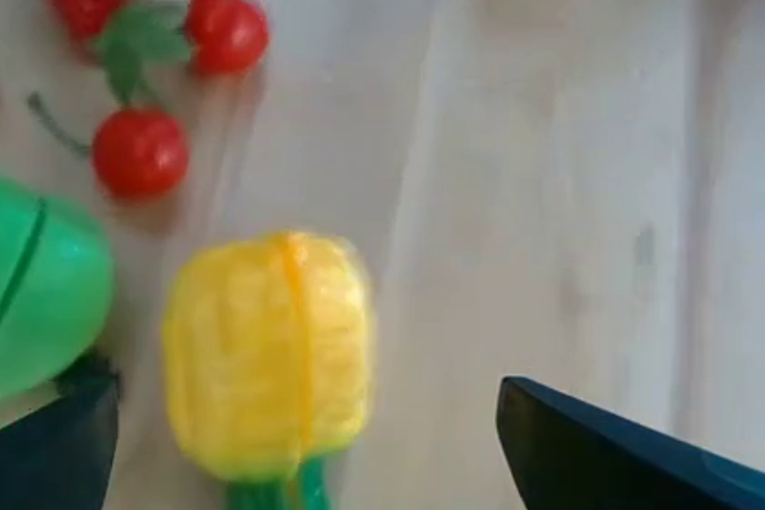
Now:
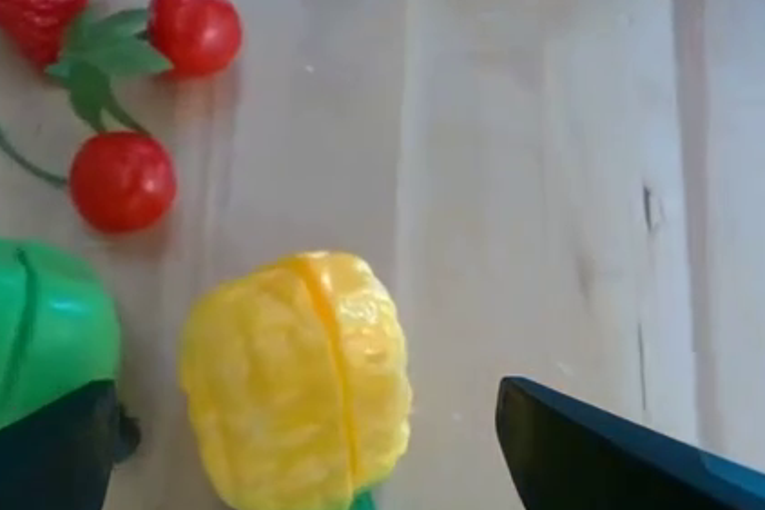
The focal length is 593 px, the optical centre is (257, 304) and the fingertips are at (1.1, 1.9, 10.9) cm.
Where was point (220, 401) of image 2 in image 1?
[188, 352]
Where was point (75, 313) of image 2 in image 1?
[74, 257]
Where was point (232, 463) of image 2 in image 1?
[192, 411]
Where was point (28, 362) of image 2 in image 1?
[23, 290]
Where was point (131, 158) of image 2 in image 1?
[149, 133]
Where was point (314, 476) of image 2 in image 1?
[267, 434]
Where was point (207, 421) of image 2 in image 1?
[175, 370]
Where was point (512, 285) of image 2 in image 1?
[498, 292]
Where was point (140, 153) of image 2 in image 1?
[158, 129]
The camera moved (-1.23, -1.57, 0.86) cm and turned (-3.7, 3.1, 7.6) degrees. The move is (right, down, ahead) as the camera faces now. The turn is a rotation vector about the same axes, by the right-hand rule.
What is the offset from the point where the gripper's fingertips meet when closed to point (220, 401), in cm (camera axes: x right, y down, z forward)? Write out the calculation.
In image 1: (188, 352)
Lens distortion: small
Corrected for the turn = (188, 352) rotated by (3.7, -3.1, -7.6) degrees = (160, 325)
Parallax in y = 325 - 401 = -76 px
Pixels from centre = 325 - 304 = 21 px
Depth = (focal length * move down - pixels from centre * move ahead) / parallax = (593 * (-1.57) - 21 * 0.86) / (-76) = (-931.01 - 18.06) / (-76) = -949.07 / (-76) = 12.5 cm
Right of the camera = (x - centre x) * depth / focal length = (220 - 257) * 12.5 / 593 = -0.8 cm
Down from the camera = (y - centre y) * depth / focal length = (401 - 304) * 12.5 / 593 = 2.0 cm
From the fingertips = (right, down, depth) - fingertips = (-0.8, 2.0, 12.5) - (1.1, 1.9, 10.9) = (-1.9, 0.1, 1.6) cm
Would closing now pinch that exact spot? maybe
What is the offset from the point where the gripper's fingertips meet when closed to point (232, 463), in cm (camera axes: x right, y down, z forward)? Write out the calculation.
In image 1: (192, 411)
Lens distortion: small
Corrected for the turn = (192, 411) rotated by (3.7, -3.1, -7.6) degrees = (172, 382)
Parallax in y = 382 - 463 = -81 px
Pixels from centre = 382 - 304 = 78 px
Depth = (focal length * move down - pixels from centre * move ahead) / parallax = (593 * (-1.57) - 78 * 0.86) / (-81) = (-931.01 - 67.08) / (-81) = -998.09 / (-81) = 12.3 cm
Right of the camera = (x - centre x) * depth / focal length = (232 - 257) * 12.3 / 593 = -0.5 cm
Down from the camera = (y - centre y) * depth / focal length = (463 - 304) * 12.3 / 593 = 3.3 cm
From the fingertips = (right, down, depth) - fingertips = (-0.5, 3.3, 12.3) - (1.1, 1.9, 10.9) = (-1.6, 1.4, 1.4) cm
Would closing now pinch that exact spot? no
